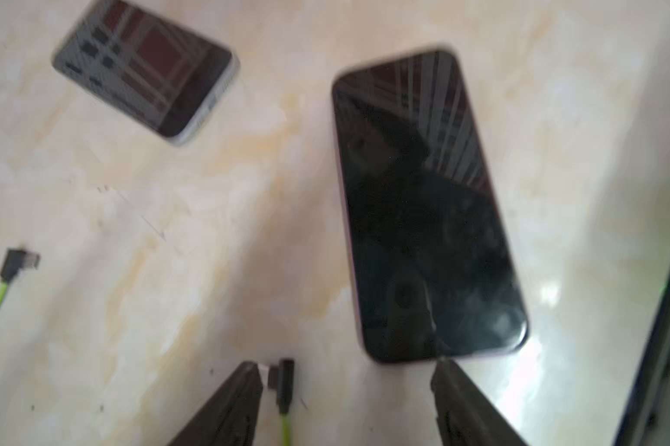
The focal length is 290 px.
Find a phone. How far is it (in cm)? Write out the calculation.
Position in the image: (147, 66)
Edge pixels: (117, 108), (171, 22)
Size in the image = √((171 - 117)² + (108 - 22)²) = 102 px
Real size ≈ 7.1 cm
Depth = focal length · real size / size in the image = 290 · 7.1 / 102 = 20.2 cm
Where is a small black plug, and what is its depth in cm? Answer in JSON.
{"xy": [20, 259], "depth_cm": 18.7}
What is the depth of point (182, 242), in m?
0.172
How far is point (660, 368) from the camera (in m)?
0.113
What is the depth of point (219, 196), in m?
0.176
